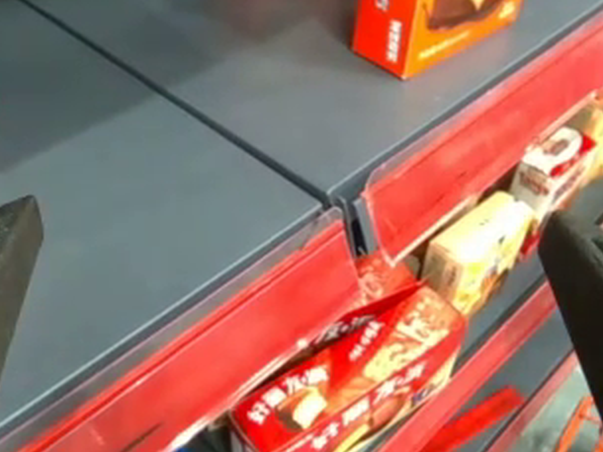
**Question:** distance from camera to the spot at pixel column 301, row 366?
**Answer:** Roughly 573 mm.

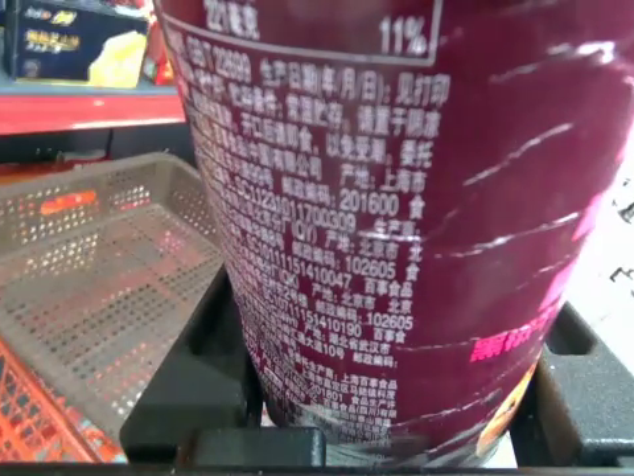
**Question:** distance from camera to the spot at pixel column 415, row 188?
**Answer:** Roughly 45 mm.

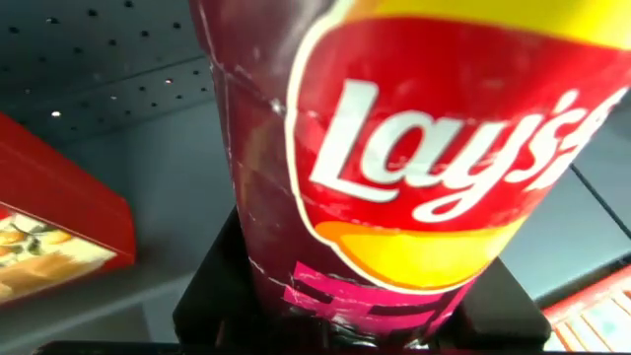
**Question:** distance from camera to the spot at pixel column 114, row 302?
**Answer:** Roughly 231 mm.

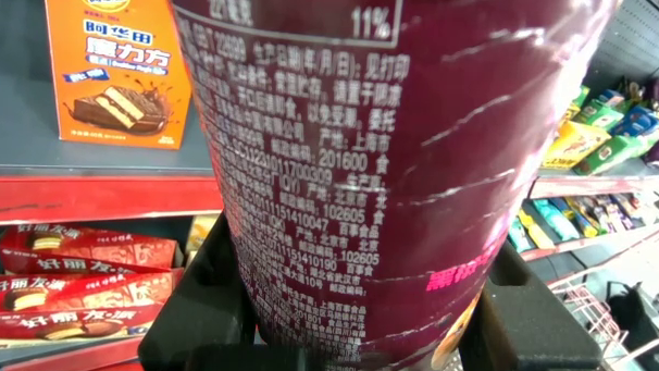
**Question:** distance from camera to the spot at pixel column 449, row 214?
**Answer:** Roughly 54 mm.

